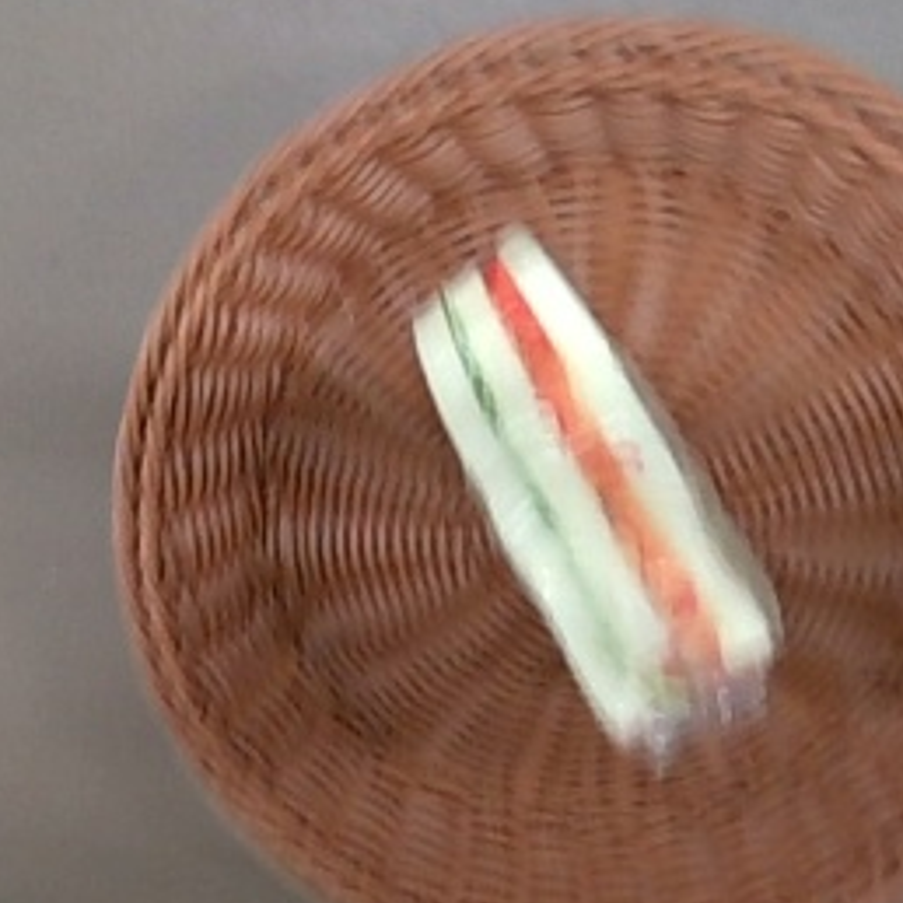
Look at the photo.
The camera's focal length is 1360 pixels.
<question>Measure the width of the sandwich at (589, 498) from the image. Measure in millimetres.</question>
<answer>Approximately 55 mm</answer>
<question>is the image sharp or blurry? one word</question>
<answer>Blurry</answer>
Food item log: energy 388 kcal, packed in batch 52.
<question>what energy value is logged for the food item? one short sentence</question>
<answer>The logged energy is 388 kcal.</answer>
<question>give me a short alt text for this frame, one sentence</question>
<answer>A sandwich lying in a round wicker basket on a grey surface.</answer>
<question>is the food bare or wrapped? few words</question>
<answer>wrapped in clear plastic</answer>
